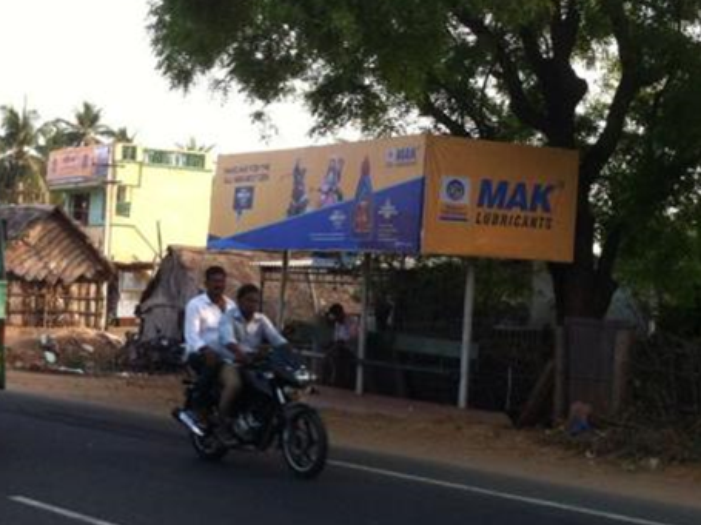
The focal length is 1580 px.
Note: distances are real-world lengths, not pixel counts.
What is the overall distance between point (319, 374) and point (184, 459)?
1191cm

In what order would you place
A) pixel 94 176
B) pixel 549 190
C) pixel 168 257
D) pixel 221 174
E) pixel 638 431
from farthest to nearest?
pixel 94 176, pixel 168 257, pixel 221 174, pixel 549 190, pixel 638 431

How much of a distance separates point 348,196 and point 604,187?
3.52 meters

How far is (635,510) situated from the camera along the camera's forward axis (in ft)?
40.7

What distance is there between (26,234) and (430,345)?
2084 centimetres

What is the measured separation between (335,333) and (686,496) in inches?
516

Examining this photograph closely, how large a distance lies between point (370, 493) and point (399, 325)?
482 inches

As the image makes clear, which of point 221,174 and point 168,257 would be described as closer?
point 221,174

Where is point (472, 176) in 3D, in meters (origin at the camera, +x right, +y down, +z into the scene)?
(1.54, -1.09, 19.84)

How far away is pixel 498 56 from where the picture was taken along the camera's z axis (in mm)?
19677

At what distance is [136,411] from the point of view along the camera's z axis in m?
20.2

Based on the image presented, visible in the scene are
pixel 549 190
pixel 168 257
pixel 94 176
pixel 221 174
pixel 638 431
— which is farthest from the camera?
pixel 94 176

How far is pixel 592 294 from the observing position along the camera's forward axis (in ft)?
69.4

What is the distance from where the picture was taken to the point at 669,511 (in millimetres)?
12421

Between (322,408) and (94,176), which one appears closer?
(322,408)

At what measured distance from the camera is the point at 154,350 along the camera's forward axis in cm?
2819

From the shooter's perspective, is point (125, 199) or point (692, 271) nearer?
point (692, 271)

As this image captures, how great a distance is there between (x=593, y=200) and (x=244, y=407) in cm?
946

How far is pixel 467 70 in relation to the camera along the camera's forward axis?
2009 centimetres

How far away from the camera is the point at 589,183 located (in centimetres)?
2095

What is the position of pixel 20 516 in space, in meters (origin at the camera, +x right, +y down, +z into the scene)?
(-2.10, 1.62, 10.29)

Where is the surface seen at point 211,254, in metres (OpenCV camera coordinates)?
(-2.86, -0.17, 32.96)

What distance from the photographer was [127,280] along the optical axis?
155 feet
